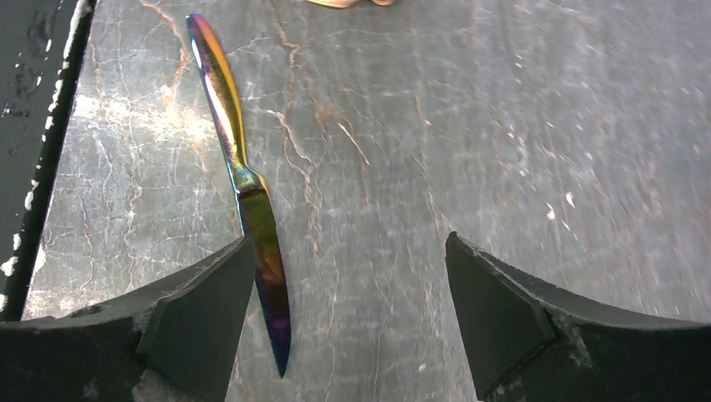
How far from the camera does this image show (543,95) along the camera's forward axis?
0.984 feet

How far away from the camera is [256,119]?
22.3 cm

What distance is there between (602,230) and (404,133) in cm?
19.7

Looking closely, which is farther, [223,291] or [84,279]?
[84,279]

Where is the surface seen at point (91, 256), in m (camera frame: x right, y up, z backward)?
(-0.137, -0.029, -0.188)

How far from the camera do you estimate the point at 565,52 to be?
1.026 feet

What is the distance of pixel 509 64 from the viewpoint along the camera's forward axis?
291mm

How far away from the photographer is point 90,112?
0.638 ft

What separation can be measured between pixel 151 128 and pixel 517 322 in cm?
20.6

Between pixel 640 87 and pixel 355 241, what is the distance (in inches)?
12.57

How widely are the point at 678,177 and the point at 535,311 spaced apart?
0.387 metres

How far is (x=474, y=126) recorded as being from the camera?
0.899 feet

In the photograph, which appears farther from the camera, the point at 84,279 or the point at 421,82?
the point at 421,82

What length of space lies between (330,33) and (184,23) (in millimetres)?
91

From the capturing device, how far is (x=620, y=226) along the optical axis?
31.4cm

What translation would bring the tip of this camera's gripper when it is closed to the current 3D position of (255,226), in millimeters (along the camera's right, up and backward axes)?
(-57, 2, -67)

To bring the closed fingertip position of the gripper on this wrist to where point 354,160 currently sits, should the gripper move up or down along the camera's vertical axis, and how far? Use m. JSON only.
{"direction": "up", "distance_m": 0.045}

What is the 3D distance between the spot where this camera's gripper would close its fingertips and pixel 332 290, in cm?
8.8

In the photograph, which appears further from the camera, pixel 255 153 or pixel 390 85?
pixel 390 85

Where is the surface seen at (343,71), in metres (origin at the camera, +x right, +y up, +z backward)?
(-0.007, 0.088, -0.244)

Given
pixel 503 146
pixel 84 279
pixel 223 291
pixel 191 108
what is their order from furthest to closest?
pixel 503 146 > pixel 191 108 > pixel 84 279 > pixel 223 291

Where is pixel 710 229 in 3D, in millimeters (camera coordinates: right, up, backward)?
(349, -26, -352)

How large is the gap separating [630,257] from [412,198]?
0.708 ft

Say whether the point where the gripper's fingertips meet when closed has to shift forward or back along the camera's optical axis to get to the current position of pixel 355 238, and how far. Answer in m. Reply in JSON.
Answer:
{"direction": "forward", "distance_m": 0.086}

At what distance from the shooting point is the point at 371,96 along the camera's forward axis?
249mm

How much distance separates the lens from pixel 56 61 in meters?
0.191

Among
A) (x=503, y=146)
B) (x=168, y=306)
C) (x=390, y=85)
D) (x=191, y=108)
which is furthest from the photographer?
(x=503, y=146)
